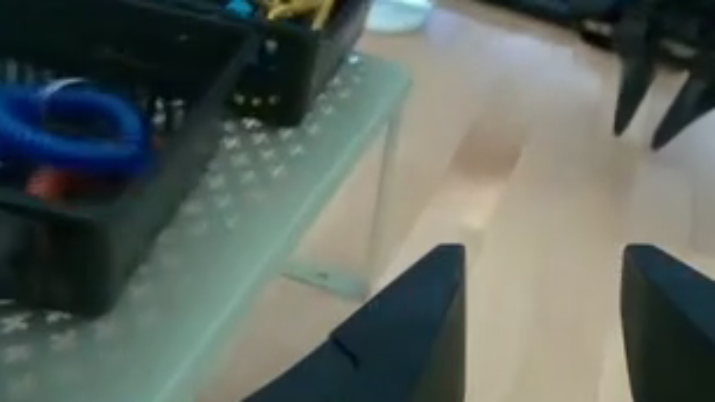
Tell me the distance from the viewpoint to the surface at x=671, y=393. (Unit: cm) around 8.3 cm
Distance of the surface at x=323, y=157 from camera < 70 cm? yep
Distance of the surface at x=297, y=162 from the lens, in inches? around 11.6 in
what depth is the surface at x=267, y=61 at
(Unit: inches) around 11.4 in
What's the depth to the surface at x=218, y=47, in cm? around 27.9 cm
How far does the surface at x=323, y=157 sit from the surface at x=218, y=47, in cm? around 5.7 cm
